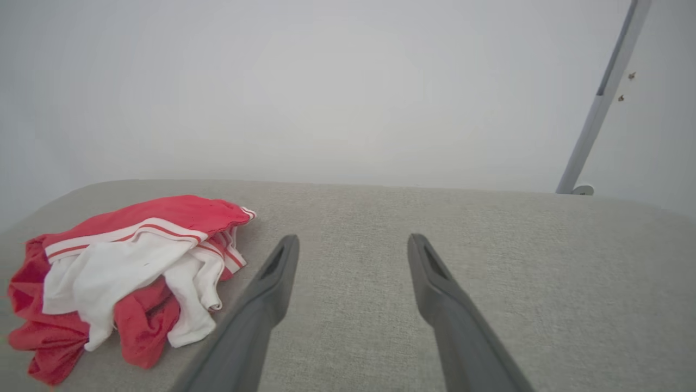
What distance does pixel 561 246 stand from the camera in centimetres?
29.6

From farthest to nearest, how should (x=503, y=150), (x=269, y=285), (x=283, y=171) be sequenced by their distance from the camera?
1. (x=283, y=171)
2. (x=503, y=150)
3. (x=269, y=285)

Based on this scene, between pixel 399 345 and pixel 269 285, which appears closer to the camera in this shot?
pixel 269 285

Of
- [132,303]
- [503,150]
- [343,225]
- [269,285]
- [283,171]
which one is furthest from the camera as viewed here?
[283,171]

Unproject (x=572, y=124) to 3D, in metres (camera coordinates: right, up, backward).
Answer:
(0.407, 0.127, -0.480)

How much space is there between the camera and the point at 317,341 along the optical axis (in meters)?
0.22

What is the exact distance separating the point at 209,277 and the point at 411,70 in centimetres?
44.1

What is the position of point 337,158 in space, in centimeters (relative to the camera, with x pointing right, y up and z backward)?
(-2.0, 8.0, -58.9)

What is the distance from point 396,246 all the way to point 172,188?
0.41 meters

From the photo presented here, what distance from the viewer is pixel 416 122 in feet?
1.72

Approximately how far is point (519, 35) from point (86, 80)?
0.85 metres

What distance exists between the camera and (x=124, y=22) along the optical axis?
1.573 ft

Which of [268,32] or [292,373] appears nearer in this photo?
[292,373]

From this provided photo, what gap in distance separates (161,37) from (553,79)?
0.70 metres

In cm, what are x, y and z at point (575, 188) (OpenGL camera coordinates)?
(51.3, 1.5, -60.0)

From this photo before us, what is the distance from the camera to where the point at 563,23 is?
403 mm

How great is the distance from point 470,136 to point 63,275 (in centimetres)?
59.7

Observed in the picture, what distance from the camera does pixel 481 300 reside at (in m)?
0.24

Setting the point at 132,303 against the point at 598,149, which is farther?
the point at 598,149

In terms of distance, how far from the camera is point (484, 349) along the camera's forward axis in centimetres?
6.2

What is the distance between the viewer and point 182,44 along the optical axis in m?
0.49

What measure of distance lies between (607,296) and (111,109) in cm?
90.0

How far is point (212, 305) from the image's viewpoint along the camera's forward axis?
228 mm
